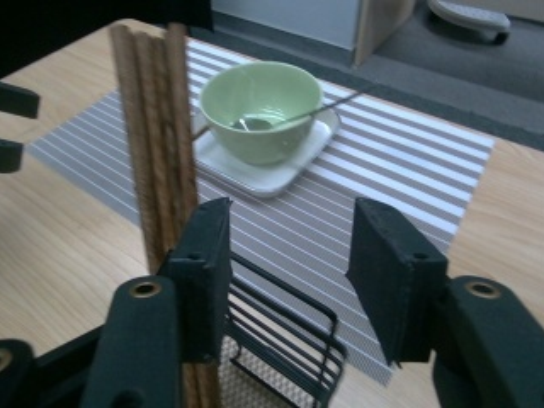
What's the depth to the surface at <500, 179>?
37.1 cm
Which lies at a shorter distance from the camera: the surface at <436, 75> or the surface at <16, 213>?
the surface at <16, 213>
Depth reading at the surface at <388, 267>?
8.1 cm
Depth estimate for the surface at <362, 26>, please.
147.6 cm
